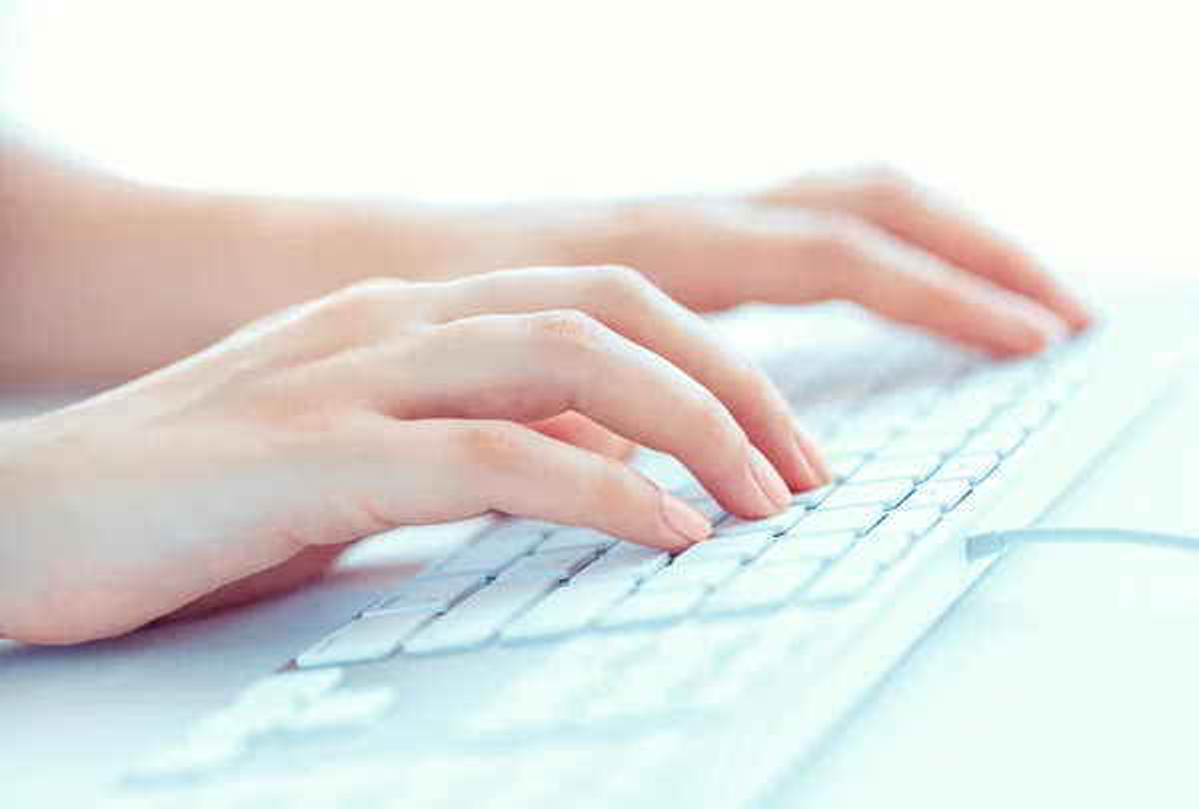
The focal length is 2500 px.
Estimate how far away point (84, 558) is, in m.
0.515
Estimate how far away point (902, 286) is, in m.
0.692
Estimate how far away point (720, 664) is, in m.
0.435
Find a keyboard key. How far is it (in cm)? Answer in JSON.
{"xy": [478, 618], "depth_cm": 48.4}
